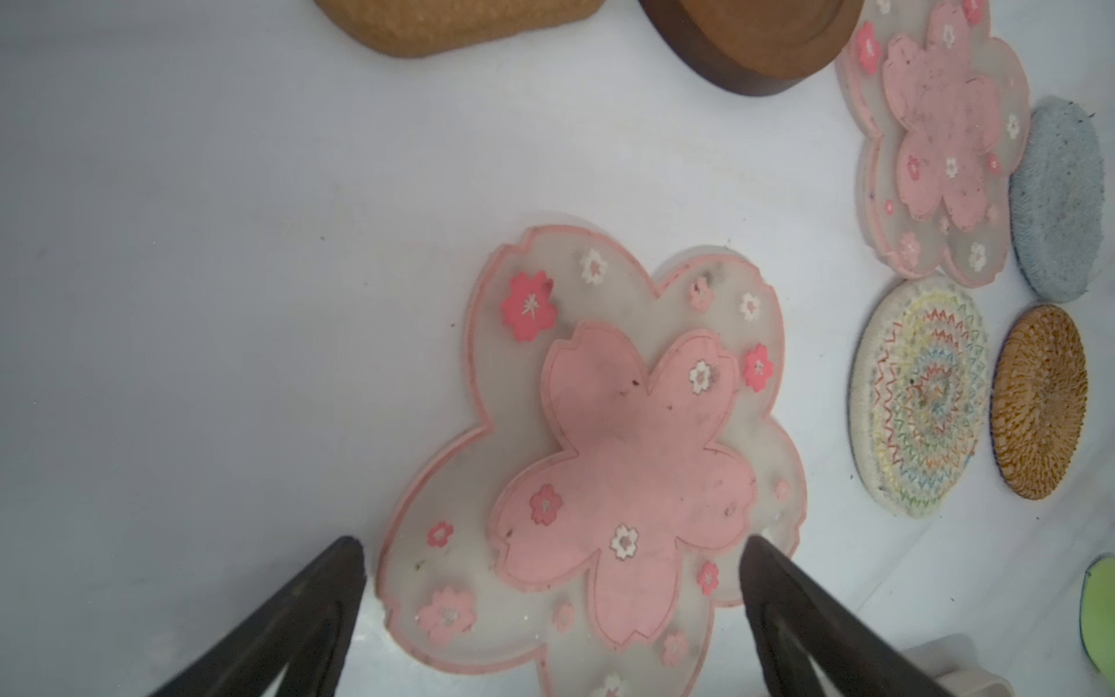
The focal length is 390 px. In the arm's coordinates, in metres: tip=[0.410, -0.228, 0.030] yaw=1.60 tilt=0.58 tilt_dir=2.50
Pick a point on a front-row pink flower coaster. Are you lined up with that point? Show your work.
Front-row pink flower coaster: at (575, 524)
Where the gripper would land: (521, 525)
Offset right in the picture ≈ 0.017 m
Offset up in the picture ≈ -0.002 m
Picture right, in the arm's axes = (cos(yaw), sin(yaw)) = (cos(1.60), sin(1.60)) = (-0.029, 1.000)
Picture up, in the arm's axes = (-sin(yaw), cos(yaw)) = (-1.000, -0.029)
Move = offset right × picture right + offset up × picture up = 0.017 × (-0.029, 1.000) + (-0.002) × (-1.000, -0.029) = (0.002, 0.017) m
Goal = tip + move = (0.410, -0.228) + (0.002, 0.017) = (0.412, -0.211) m
Length of the move = √(0.002² + 0.017²) = 0.017 m
Lined up (within 0.02 m)? 0.017 < 0.02, so yes
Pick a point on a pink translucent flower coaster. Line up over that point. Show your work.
Pink translucent flower coaster: at (935, 81)
Where the gripper would land: (521, 525)
Offset right in the picture ≈ 0.201 m
Offset up in the picture ≈ 0.161 m
Picture right, in the arm's axes = (cos(yaw), sin(yaw)) = (cos(1.60), sin(1.60)) = (-0.029, 1.000)
Picture up, in the arm's axes = (-sin(yaw), cos(yaw)) = (-1.000, -0.029)
Move = offset right × picture right + offset up × picture up = 0.201 × (-0.029, 1.000) + 0.161 × (-1.000, -0.029) = (-0.167, 0.196) m
Goal = tip + move = (0.410, -0.228) + (-0.167, 0.196) = (0.243, -0.032) m
Length of the move = √((-0.167)² + 0.196²) = 0.257 m
Already lined up (within 0.02 m)? 0.257 ≥ 0.02, so no
